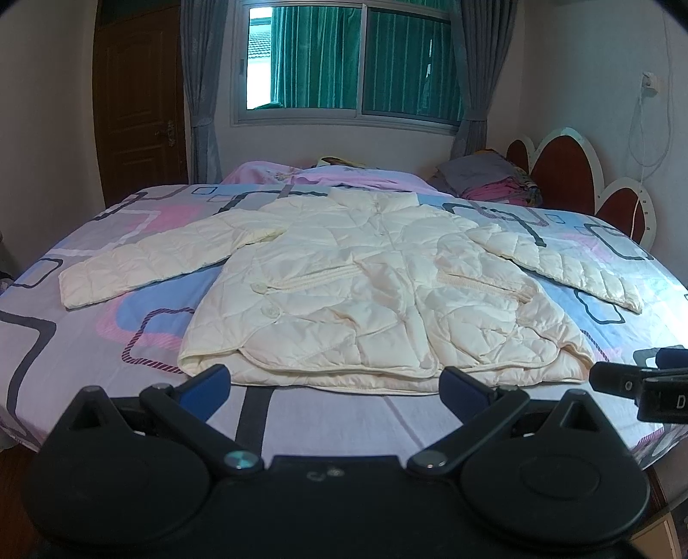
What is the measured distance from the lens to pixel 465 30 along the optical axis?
1.442 meters

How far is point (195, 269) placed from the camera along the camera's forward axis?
18.66 inches

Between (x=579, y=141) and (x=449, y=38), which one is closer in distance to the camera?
(x=579, y=141)

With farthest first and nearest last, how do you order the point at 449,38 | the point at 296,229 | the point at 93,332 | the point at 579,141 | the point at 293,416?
the point at 449,38, the point at 579,141, the point at 296,229, the point at 93,332, the point at 293,416

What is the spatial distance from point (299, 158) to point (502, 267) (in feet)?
6.009

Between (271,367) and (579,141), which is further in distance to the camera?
(579,141)

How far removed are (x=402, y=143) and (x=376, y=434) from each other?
6.955 ft

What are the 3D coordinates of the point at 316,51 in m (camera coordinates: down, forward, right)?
(-1.587, 1.701, -0.114)

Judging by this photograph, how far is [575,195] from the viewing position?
129.6 centimetres

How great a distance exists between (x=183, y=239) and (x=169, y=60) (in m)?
1.880

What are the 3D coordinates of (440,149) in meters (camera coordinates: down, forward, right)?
(-0.990, 2.021, 0.754)

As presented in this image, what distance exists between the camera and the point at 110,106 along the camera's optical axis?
159.9cm

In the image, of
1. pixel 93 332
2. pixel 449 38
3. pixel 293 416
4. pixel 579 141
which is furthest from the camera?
pixel 449 38

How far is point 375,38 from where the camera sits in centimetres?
164.4

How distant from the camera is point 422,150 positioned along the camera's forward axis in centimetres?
202.9

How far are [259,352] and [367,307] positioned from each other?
0.134 metres

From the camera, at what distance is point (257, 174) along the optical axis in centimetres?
131.8

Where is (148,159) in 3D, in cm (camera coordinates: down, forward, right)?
(-92.1, 185.4, -129.8)

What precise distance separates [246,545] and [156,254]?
20.89 inches

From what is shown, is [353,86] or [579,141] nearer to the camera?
[579,141]

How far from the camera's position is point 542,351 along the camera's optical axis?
12.49 inches

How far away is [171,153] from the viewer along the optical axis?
1.849 meters

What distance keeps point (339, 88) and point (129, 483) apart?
7.467ft
